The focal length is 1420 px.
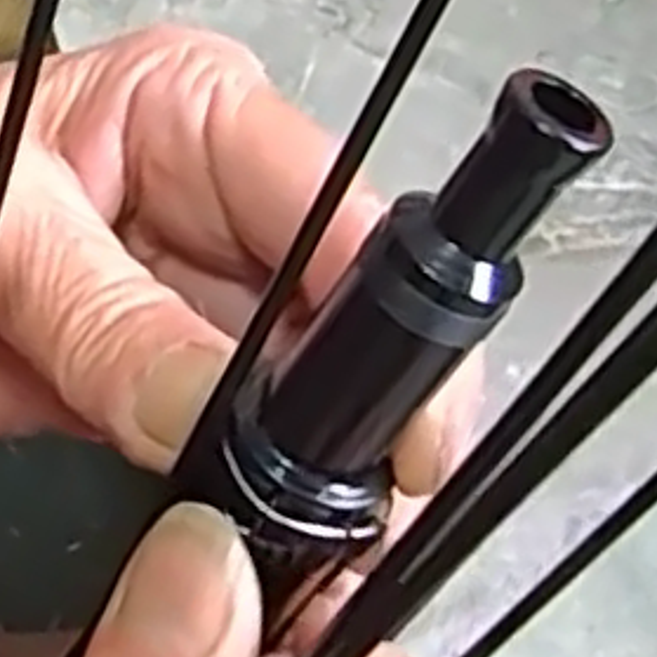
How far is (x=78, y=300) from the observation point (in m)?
0.206

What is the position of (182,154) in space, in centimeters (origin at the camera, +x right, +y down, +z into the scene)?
(-2.3, -2.8, 22.2)

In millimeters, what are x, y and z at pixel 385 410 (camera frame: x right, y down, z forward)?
(7, 11, 185)

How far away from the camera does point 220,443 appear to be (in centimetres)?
18.3

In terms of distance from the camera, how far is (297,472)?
7.05 inches

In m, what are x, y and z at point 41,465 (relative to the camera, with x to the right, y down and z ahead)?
(-0.227, 0.107, 1.123)

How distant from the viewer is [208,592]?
0.585 feet

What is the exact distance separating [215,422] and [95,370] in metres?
0.029

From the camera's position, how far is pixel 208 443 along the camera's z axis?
18.4 cm

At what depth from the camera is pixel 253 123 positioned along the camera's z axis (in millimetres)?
219

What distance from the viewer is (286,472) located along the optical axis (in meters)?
0.179

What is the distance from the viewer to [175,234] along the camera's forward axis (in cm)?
23.2

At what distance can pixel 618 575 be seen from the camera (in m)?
0.262
